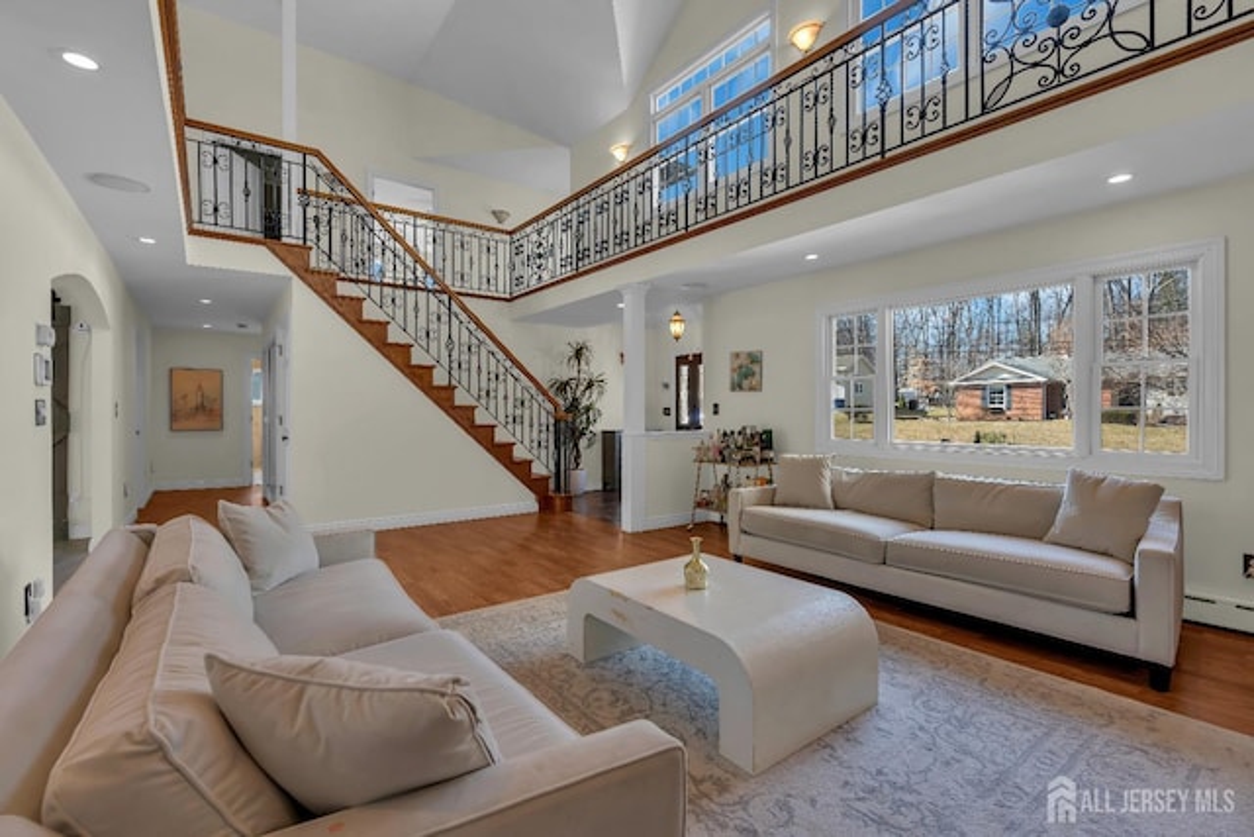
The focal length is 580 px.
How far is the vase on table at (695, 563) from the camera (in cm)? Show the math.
Edge pixels: (696, 536), (695, 590)
Physical size ≈ 25.3 cm
Size in pixels = √((696 - 695)² + (590 - 536)²) = 54 px
Depth = focal length · physical size / size in pixels = 580 · 25.3 / 54 = 271.7 cm
